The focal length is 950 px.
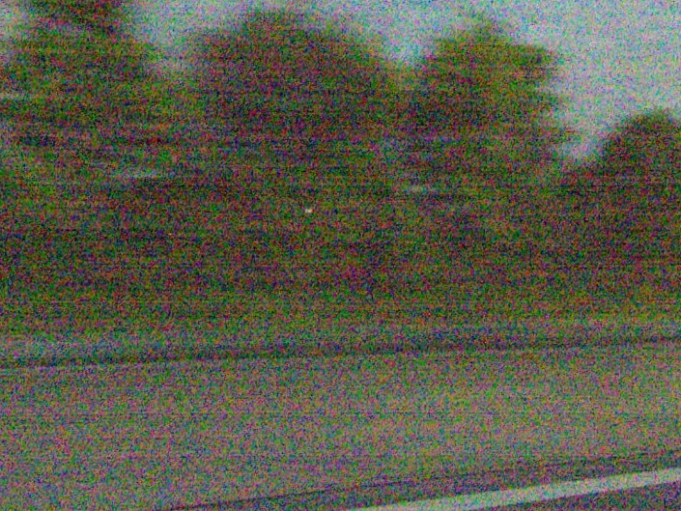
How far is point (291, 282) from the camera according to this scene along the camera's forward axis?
106ft

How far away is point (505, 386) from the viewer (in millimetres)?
6849

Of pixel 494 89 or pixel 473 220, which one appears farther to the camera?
pixel 473 220

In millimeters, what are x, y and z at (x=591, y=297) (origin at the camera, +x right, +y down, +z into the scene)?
(10109, 1594, 37552)

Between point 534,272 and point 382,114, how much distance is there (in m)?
9.72

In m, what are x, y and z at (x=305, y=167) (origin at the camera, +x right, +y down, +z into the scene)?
(-1.12, -2.84, 32.09)

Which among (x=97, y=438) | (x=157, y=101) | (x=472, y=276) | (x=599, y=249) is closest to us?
(x=97, y=438)

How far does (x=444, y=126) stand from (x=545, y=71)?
502 centimetres

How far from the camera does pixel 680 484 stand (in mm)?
6268

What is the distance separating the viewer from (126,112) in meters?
28.5

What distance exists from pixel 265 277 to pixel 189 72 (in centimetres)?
700

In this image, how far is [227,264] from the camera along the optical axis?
103 ft

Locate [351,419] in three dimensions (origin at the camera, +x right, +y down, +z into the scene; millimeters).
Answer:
(78, 1043, 6276)

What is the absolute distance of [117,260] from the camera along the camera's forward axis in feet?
98.1

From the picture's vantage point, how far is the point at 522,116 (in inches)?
1533

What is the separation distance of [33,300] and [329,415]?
23.9m

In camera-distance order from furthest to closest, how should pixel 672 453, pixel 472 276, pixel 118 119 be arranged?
pixel 472 276 > pixel 118 119 > pixel 672 453

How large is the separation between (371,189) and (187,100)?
8.44m

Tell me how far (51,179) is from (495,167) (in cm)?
1612

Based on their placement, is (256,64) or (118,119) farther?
(118,119)

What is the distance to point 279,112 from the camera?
30202 millimetres

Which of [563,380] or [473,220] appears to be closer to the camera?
[563,380]

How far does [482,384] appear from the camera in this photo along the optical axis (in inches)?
267
